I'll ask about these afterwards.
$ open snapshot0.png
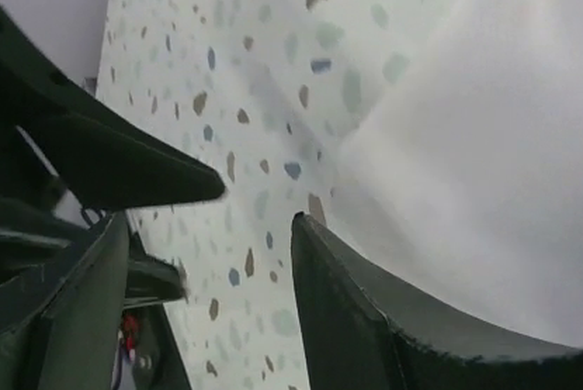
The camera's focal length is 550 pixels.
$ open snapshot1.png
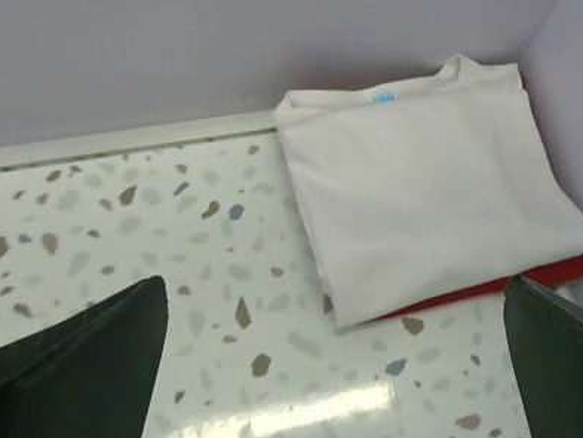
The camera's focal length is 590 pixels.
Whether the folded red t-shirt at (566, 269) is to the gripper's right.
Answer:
yes
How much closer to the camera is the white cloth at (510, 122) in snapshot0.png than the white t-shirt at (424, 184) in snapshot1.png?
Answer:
317 mm
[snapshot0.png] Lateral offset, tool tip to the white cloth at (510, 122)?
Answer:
96 mm right
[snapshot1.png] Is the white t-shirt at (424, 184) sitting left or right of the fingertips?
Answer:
right
